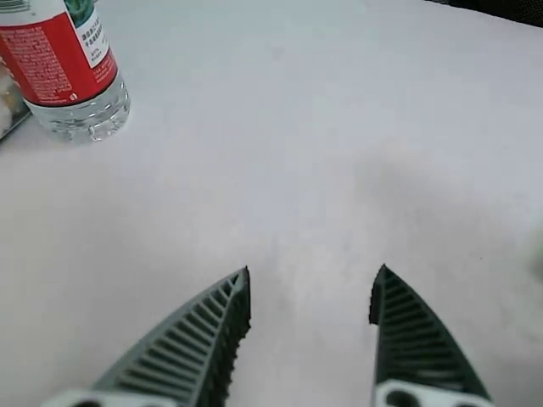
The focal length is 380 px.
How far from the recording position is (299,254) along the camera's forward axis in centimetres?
19.4

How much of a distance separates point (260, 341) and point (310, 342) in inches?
0.90

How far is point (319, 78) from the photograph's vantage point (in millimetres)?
259

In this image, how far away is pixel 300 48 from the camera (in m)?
0.274

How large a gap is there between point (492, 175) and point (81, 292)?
0.229 metres

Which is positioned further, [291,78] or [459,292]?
[291,78]

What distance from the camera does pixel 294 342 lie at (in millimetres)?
172

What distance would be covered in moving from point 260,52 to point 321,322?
0.611ft

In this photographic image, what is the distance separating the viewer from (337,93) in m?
0.252

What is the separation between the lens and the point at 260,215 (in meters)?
0.205

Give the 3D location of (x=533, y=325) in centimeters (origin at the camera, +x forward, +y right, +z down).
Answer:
(18.0, 12.6, 6.0)

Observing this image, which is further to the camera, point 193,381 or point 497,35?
point 497,35

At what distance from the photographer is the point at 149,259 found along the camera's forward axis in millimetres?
191

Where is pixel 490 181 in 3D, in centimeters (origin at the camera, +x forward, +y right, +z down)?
(22.1, 12.9, -0.9)

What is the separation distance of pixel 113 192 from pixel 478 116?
226 millimetres

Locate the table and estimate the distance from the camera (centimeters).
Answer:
(339, 128), 23.7 centimeters

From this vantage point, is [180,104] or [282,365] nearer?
[282,365]

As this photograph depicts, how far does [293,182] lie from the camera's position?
216mm
